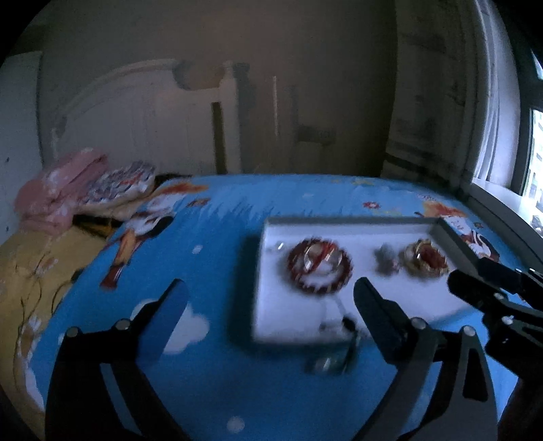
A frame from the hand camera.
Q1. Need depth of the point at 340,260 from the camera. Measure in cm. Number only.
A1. 22.3

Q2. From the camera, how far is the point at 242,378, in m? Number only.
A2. 0.128

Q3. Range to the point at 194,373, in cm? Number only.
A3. 12.8

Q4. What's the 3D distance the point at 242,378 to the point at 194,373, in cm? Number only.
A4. 3.9

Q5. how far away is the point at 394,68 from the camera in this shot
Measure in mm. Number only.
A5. 652

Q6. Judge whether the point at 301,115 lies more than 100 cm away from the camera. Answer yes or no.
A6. no

